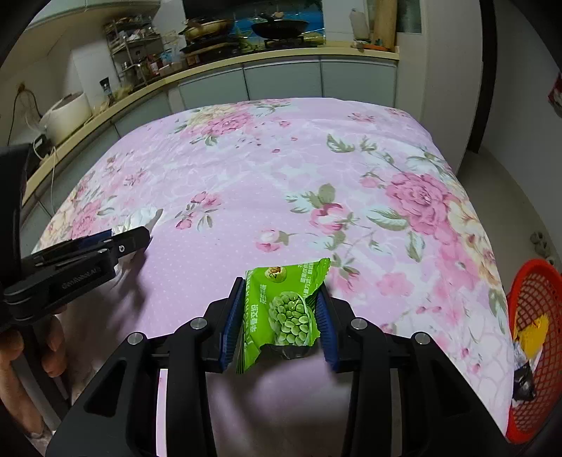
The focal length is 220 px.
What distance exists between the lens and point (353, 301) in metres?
0.116

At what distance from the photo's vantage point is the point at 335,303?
3.53 inches

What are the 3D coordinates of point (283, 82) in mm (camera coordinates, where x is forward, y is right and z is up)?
(852, 22, 703)

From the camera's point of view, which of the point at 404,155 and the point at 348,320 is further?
the point at 404,155

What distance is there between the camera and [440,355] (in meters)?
0.050

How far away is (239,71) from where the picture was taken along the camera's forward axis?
0.813m

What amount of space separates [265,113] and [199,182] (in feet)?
0.589

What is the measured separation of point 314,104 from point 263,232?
283mm

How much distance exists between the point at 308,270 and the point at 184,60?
1651 mm

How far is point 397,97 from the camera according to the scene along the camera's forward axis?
31.60 inches

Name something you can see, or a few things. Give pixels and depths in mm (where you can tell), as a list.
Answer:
- kitchen counter (245, 60): 771 mm
- red mesh basket (527, 316)
- tissue (143, 214): 197 mm
- green pea snack packet (284, 309): 96 mm

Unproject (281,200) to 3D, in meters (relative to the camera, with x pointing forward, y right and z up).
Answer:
(0.180, 0.002, 0.025)

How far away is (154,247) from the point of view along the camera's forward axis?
166 mm

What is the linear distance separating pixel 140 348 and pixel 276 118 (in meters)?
0.321

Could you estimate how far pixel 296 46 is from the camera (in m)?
0.835

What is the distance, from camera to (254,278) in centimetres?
10.6

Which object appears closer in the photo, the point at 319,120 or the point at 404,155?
the point at 404,155

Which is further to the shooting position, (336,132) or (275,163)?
(336,132)
